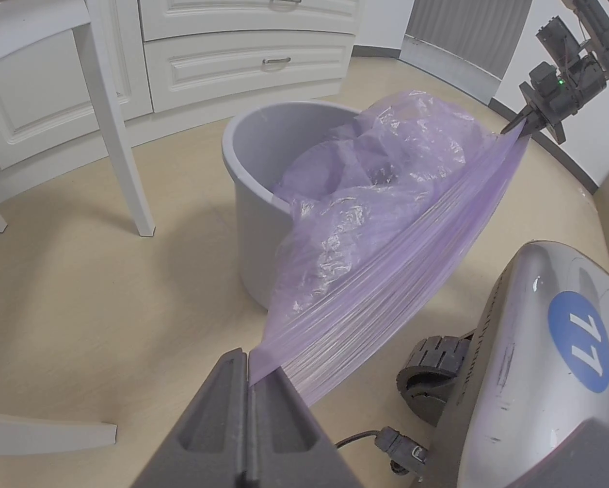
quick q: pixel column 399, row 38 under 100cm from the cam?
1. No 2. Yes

1

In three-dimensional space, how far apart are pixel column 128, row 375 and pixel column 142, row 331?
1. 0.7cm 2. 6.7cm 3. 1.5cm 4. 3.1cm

2

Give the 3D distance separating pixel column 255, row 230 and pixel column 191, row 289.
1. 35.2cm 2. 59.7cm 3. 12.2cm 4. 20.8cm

4

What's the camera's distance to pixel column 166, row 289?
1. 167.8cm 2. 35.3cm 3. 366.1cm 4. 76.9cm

2

